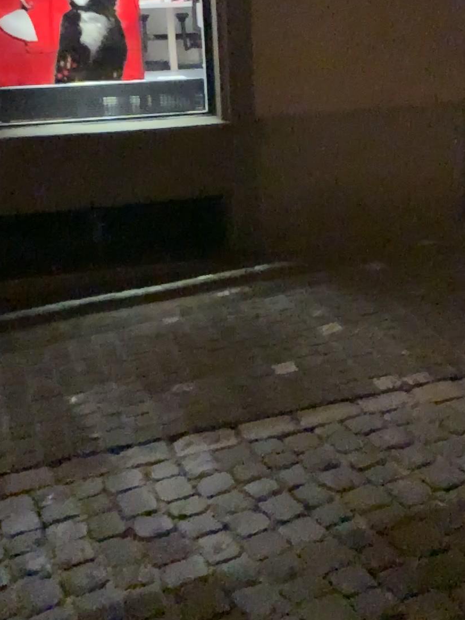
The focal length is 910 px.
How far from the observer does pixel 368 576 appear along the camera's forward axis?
7.90ft

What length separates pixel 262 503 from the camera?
2853mm

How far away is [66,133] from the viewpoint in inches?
190

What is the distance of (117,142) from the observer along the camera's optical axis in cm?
495

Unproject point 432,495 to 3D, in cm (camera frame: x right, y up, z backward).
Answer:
(61, -57, -278)

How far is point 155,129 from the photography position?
499 centimetres

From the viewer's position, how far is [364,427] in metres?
3.30

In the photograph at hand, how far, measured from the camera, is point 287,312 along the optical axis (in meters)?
4.42

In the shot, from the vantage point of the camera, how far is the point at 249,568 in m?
2.51

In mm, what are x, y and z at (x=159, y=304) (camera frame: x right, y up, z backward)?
(-372, 31, -4678)

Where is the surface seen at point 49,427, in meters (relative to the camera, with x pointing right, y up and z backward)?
(-0.71, -0.46, -3.56)

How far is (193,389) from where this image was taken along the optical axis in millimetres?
3744
